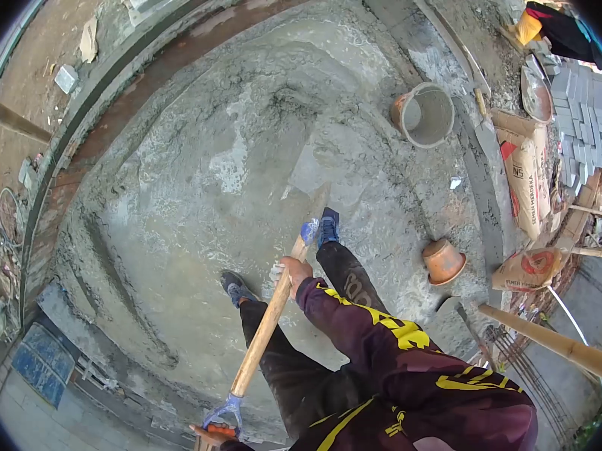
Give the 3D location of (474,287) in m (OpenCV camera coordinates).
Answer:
(1.256, 0.442, 1.287)

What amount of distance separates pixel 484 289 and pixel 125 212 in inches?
88.98

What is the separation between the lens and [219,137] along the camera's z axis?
833mm

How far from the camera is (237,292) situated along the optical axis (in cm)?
98.6

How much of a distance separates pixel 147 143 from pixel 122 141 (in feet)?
0.377

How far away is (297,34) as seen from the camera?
0.676 metres

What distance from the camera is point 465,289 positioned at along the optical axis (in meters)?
1.319

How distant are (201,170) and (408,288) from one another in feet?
4.135

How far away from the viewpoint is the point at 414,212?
1.048 meters

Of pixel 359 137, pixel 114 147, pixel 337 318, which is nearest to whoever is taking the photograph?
pixel 337 318

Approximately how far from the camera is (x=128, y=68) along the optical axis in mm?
401

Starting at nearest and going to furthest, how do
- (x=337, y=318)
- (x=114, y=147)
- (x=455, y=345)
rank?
(x=337, y=318) < (x=114, y=147) < (x=455, y=345)

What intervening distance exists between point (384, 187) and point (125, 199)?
3.961 feet

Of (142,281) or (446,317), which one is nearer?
(142,281)

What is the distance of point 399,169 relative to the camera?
931 mm

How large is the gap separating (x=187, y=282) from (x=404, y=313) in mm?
1306

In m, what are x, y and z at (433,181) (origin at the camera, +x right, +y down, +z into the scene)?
(0.623, -0.212, 0.953)

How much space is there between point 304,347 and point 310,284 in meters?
1.158

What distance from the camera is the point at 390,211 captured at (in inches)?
40.89

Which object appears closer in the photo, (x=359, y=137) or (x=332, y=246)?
(x=359, y=137)

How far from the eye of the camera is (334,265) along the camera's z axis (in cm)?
78.8

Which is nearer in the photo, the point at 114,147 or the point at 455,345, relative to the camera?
the point at 114,147

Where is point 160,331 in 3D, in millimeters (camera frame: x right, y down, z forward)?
(-878, 657, 1142)
